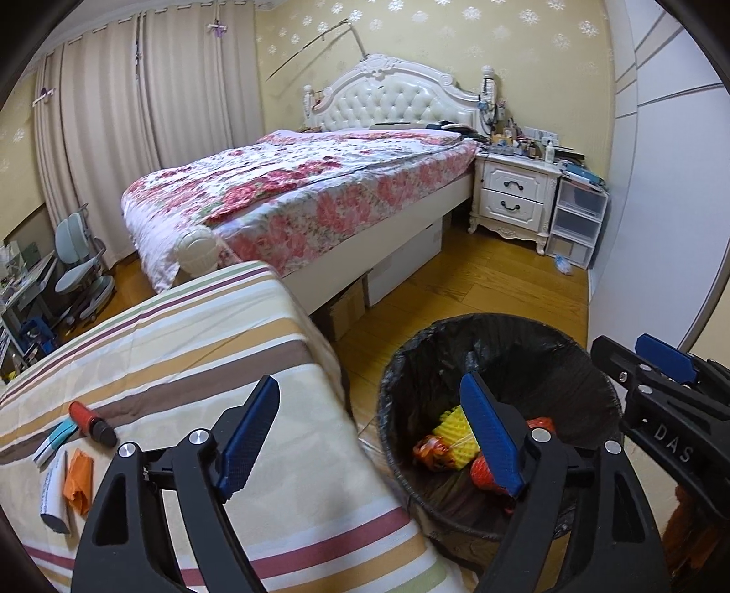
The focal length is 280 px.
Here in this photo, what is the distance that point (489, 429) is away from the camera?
83mm

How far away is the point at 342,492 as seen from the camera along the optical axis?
0.423 ft

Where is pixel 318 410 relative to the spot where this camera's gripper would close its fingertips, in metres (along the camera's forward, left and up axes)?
(0.042, 0.033, -0.033)

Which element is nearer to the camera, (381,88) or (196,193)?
(196,193)

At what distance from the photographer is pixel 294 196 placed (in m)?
0.65

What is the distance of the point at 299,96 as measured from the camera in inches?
92.44

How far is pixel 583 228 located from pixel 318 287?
1566 millimetres

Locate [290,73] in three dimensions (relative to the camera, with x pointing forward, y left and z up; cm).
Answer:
(218.2, 86.7, 256.3)

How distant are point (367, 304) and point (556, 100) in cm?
187.1

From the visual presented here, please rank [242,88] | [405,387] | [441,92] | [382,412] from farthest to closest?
[242,88] > [441,92] > [405,387] > [382,412]

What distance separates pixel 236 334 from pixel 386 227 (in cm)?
85.1

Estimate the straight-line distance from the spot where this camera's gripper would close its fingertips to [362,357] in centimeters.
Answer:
89.0

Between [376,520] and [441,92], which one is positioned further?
[441,92]

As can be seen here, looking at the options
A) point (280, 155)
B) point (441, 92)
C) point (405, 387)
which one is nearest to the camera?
point (405, 387)

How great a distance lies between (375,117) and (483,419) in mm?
2500

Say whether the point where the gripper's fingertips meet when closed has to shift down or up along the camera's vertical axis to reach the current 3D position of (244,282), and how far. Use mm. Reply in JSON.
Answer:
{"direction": "up", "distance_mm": 62}

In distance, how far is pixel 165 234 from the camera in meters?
0.50

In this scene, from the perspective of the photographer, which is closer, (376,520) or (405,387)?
(376,520)

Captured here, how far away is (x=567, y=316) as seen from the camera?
1079 mm

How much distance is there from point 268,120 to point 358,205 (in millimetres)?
2774

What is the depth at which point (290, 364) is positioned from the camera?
20.3 cm

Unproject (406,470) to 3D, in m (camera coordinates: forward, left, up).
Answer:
(0.209, -0.032, -0.141)

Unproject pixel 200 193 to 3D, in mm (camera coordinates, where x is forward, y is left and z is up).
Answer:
(674, 501, 337)

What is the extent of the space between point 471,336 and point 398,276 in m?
0.98

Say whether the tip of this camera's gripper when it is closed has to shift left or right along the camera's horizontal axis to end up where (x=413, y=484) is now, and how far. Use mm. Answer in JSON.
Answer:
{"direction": "right", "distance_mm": 35}

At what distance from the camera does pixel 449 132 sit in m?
1.38

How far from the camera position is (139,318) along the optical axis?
257 millimetres
